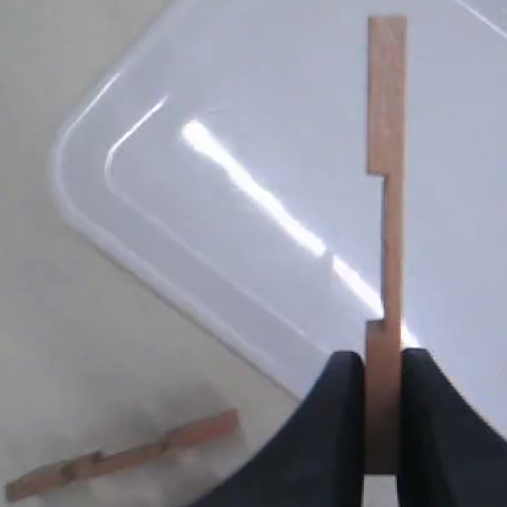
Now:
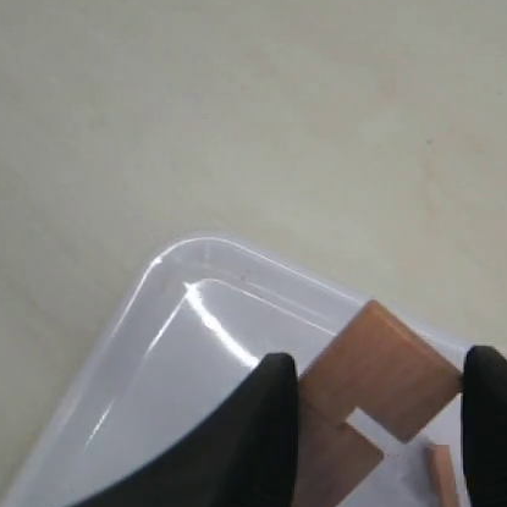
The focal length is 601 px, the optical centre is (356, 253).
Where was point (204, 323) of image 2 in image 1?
out of view
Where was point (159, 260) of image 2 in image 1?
out of view
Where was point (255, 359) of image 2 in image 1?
[363, 12]
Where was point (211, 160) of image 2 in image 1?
out of view
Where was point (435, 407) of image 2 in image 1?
moved
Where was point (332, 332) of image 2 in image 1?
[438, 7]
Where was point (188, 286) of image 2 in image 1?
out of view
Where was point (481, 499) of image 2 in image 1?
on the gripper
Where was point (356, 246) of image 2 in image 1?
out of view
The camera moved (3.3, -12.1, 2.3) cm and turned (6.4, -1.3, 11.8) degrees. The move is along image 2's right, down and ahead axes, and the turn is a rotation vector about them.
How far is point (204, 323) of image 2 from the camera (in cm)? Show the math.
Match in image 1: out of view, so can't triangulate
Estimated depth ≈ 26.0 cm
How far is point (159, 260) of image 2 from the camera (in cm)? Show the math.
Match in image 1: out of view, so can't triangulate
Estimated depth ≈ 26.5 cm
